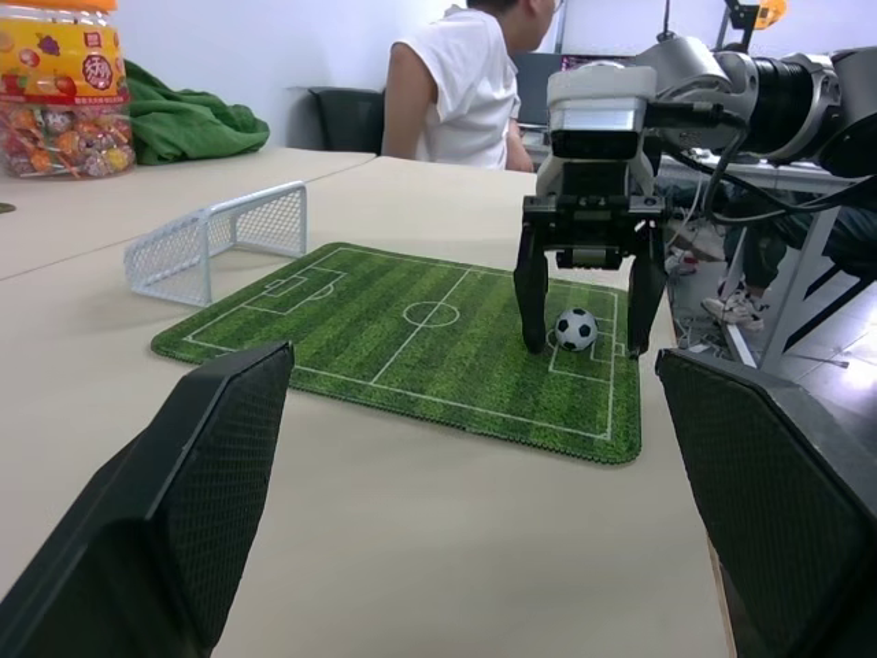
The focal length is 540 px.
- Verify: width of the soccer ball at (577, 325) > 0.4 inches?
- Yes
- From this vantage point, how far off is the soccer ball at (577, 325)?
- Roughly 28.4 centimeters.
